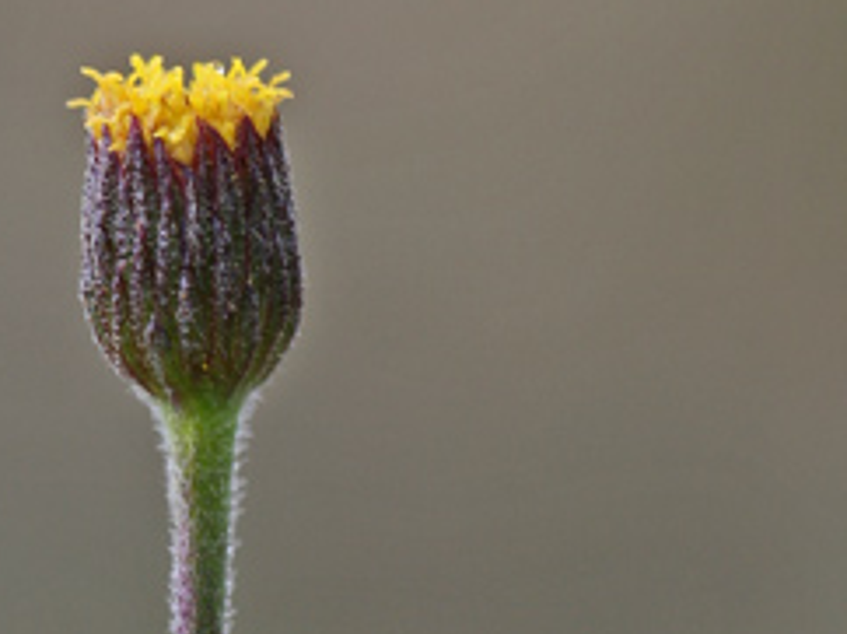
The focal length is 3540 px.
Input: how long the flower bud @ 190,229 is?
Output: 11 millimeters.
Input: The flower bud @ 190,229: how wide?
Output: 7 millimeters.
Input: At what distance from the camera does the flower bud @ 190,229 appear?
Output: 121 millimeters.
